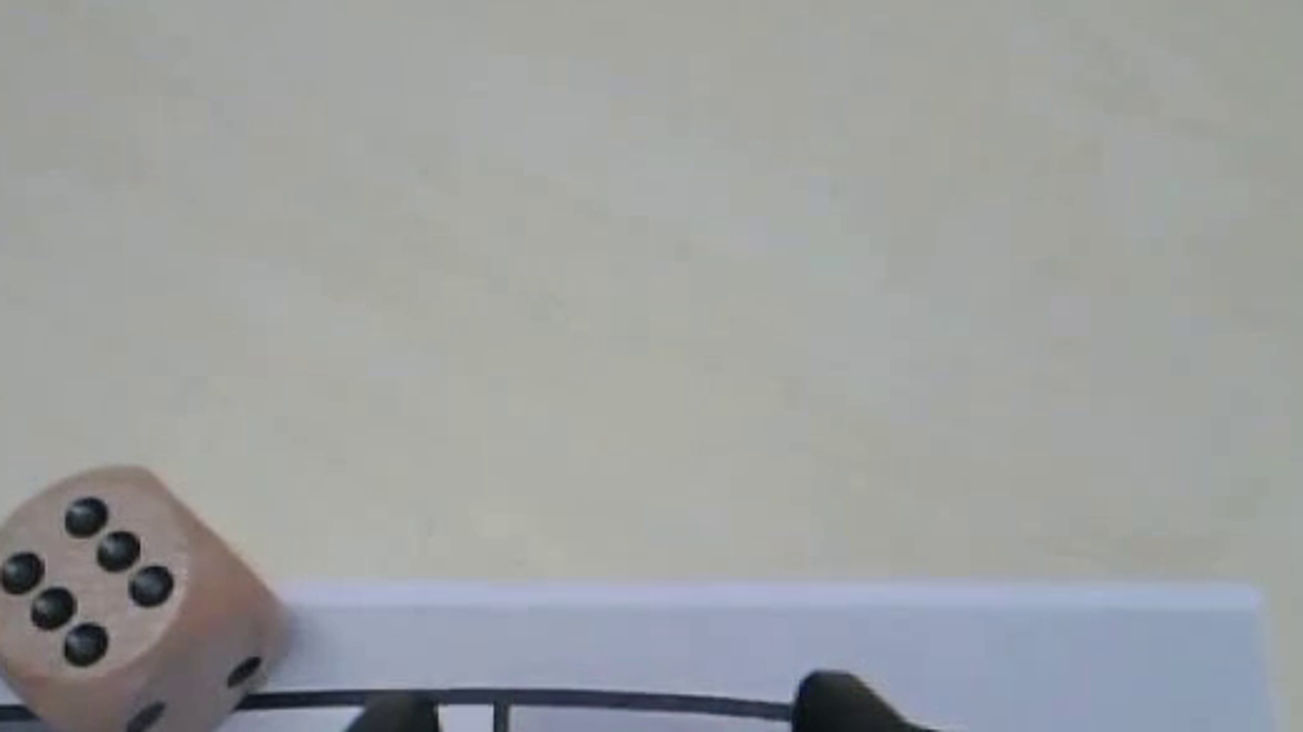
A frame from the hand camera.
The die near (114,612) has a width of 3.9 centimeters.
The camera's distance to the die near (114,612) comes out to 14.8 centimeters.
